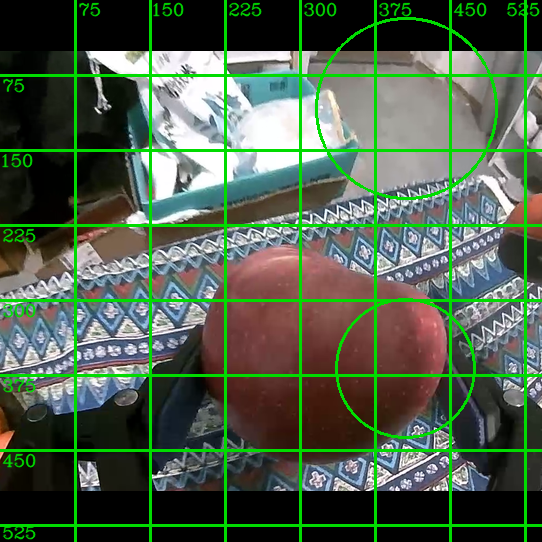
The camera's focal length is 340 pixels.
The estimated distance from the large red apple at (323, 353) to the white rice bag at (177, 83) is 476 mm.
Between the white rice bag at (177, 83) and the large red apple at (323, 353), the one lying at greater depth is the white rice bag.
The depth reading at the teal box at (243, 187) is 472 mm.
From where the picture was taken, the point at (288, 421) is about 77 mm away.
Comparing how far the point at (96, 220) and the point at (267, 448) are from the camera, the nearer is the point at (267, 448).
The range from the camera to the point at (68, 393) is 277 mm.
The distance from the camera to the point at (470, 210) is 411 mm.
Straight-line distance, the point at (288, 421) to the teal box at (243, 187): 426 mm.
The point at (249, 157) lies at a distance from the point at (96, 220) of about 434 mm.
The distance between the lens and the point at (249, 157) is 492 mm.
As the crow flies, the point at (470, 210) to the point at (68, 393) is 540 mm.
